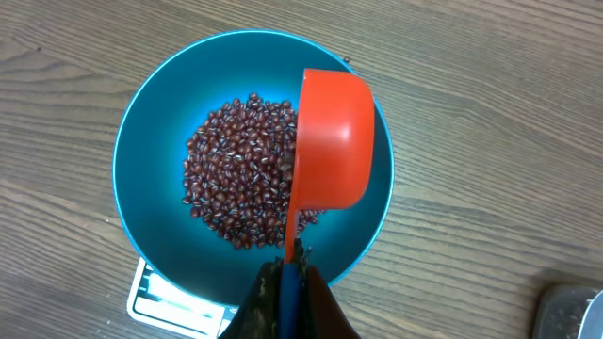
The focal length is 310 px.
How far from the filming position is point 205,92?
0.23 m

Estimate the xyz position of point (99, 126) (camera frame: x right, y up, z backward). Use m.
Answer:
(-0.186, 0.039, -0.283)

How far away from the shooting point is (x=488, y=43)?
30.9 cm

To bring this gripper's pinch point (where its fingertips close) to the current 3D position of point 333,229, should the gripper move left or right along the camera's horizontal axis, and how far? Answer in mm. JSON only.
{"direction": "right", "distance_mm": 25}

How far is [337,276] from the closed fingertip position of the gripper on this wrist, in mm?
87

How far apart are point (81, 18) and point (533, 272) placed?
496mm

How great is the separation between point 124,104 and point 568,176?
0.43 metres

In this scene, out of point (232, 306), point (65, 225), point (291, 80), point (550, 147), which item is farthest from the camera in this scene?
point (550, 147)

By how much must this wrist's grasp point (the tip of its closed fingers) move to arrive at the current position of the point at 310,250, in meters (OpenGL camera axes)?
(0.008, -0.022, -0.116)

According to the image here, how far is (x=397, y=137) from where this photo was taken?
0.962 ft

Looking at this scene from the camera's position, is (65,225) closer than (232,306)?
No

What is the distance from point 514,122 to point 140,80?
367 millimetres

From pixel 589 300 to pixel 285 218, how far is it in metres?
0.23

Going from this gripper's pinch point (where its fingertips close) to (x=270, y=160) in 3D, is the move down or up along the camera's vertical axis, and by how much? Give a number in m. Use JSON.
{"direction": "up", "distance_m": 0.041}

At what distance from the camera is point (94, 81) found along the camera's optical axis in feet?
0.94

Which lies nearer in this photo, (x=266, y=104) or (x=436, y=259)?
(x=266, y=104)

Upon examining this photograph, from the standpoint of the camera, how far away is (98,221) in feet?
0.90

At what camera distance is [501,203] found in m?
0.29

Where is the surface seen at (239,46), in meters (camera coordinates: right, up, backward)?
(-0.038, 0.079, -0.198)

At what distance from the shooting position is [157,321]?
252mm

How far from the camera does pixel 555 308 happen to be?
0.26 meters

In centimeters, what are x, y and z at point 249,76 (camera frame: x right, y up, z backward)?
(-3.7, 6.8, -22.9)

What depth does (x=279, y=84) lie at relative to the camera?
0.771 ft

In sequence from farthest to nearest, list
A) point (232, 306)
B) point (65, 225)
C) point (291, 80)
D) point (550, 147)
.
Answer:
1. point (550, 147)
2. point (65, 225)
3. point (291, 80)
4. point (232, 306)

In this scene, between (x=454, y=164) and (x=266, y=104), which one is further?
(x=454, y=164)

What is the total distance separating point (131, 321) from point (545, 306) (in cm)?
36.2

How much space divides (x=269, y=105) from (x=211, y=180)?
0.07 metres
